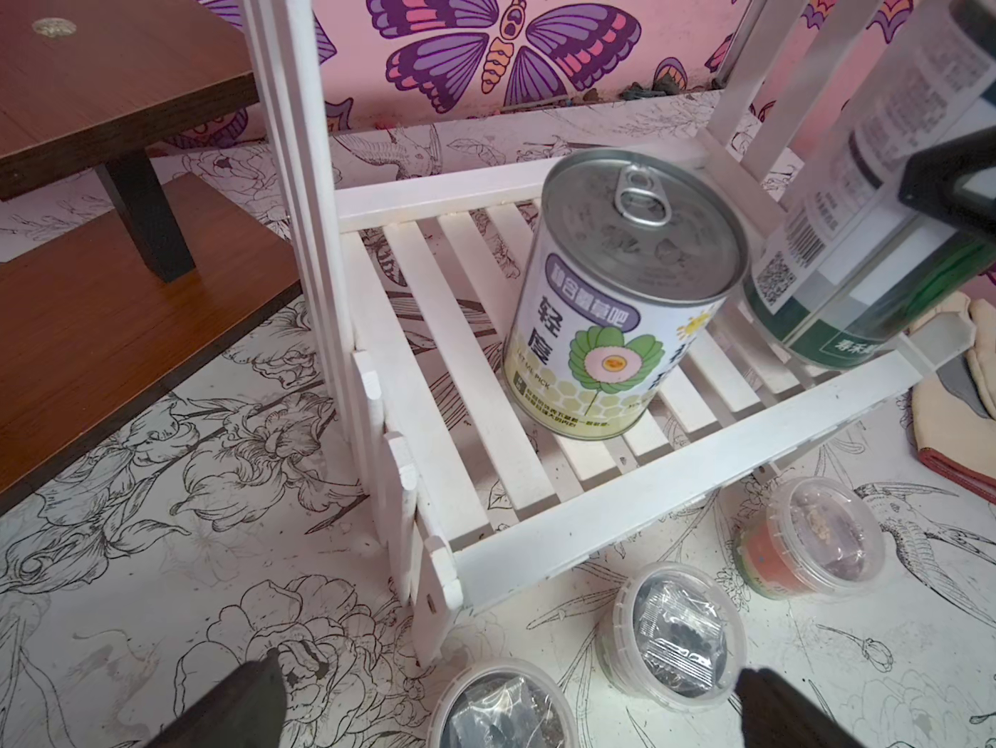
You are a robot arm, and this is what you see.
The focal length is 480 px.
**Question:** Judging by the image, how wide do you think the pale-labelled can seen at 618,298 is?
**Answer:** 6.6 centimeters

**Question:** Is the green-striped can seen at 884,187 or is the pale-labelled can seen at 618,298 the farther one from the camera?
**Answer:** The green-striped can

